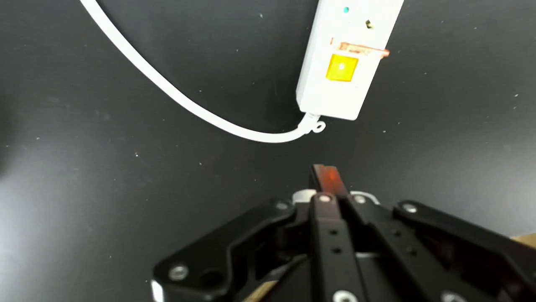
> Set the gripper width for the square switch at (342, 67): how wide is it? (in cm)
2.0 centimetres
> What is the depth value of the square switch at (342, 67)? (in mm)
229 millimetres
